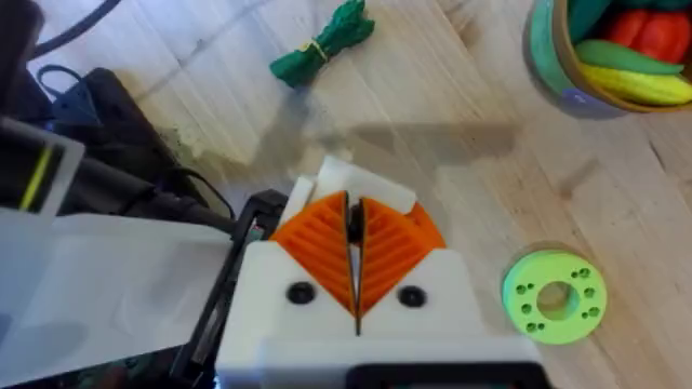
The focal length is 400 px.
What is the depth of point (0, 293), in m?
0.12
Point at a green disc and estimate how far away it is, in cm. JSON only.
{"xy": [556, 324], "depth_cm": 36.6}
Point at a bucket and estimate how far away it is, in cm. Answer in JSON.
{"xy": [554, 58], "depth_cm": 28.6}
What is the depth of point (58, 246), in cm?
12.6
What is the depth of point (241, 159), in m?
0.39
